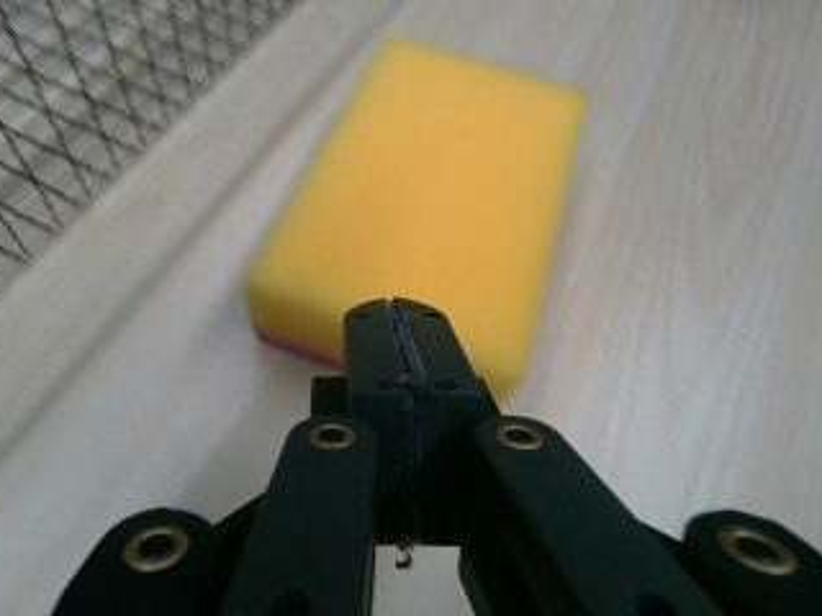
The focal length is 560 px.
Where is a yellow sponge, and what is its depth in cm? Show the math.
Position in the image: (419, 222)
Edge pixels: (300, 183), (551, 250)
Size in pixels = sqrt((551 - 300)^2 + (250 - 183)^2) = 260 px
Actual size ≈ 7.1 cm
Distance = focal length * actual size / size in pixels = 560 * 7.1 / 260 = 15.3 cm
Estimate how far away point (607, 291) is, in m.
0.176
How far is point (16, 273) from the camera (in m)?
0.167
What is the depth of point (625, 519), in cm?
5.6
